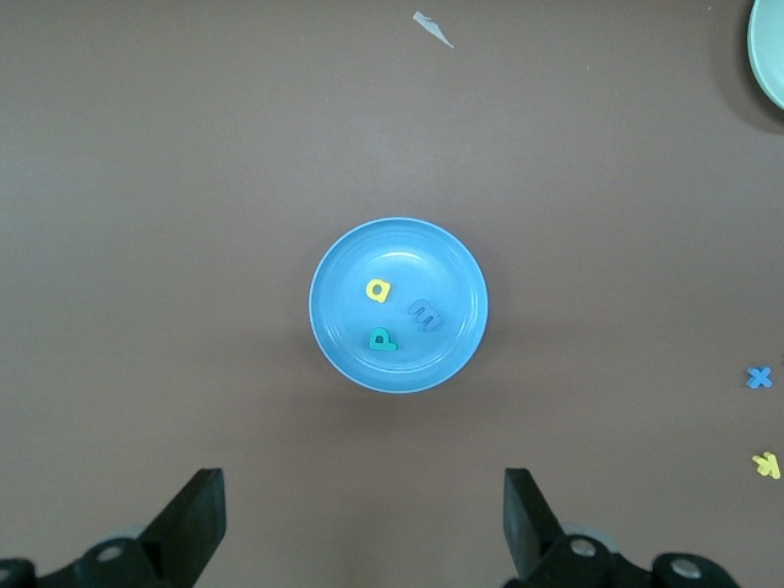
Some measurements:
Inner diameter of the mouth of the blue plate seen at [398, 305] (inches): 7 inches
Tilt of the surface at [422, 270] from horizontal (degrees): 2°
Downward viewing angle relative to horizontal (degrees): 83°
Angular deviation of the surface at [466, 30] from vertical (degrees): 90°
